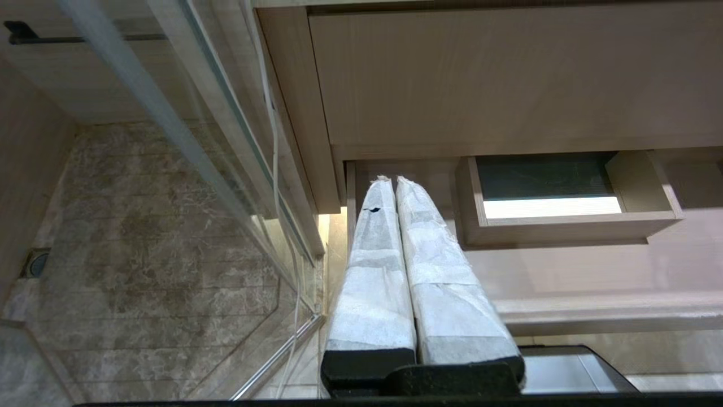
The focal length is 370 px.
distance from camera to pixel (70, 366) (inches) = 34.9
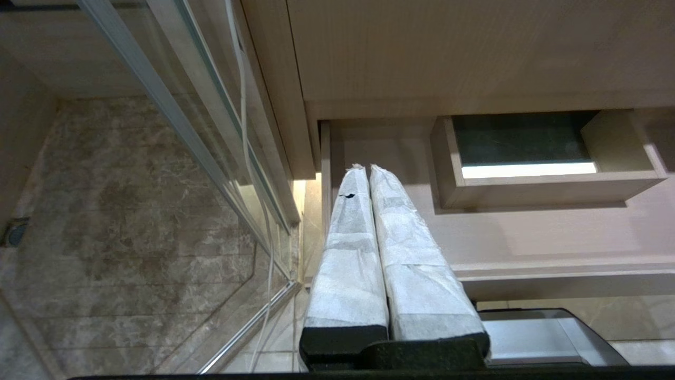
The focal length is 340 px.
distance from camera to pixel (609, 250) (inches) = 27.1
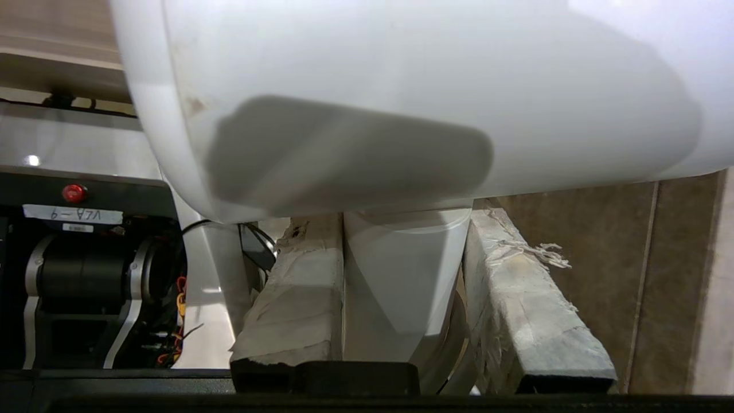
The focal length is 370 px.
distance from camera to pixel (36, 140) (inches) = 18.8
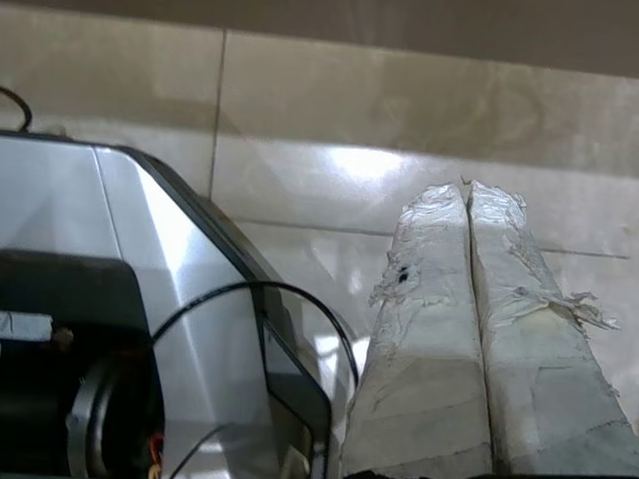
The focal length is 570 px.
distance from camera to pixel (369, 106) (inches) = 24.2
